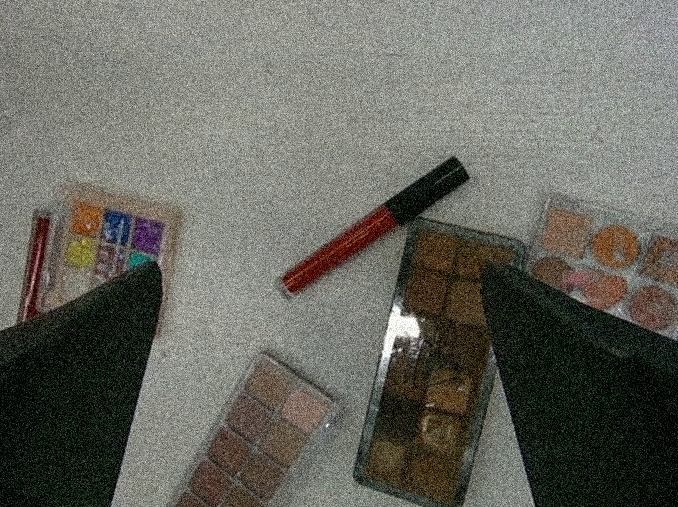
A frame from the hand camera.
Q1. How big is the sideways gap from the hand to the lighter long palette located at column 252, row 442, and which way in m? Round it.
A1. Left by 0.03 m.

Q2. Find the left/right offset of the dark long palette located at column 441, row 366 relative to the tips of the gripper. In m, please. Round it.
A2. Right by 0.06 m.

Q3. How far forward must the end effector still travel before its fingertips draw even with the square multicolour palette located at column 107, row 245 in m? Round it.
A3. About 0.09 m.

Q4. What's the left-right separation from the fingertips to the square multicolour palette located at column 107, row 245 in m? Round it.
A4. Left by 0.11 m.

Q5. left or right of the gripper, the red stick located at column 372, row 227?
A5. Right.

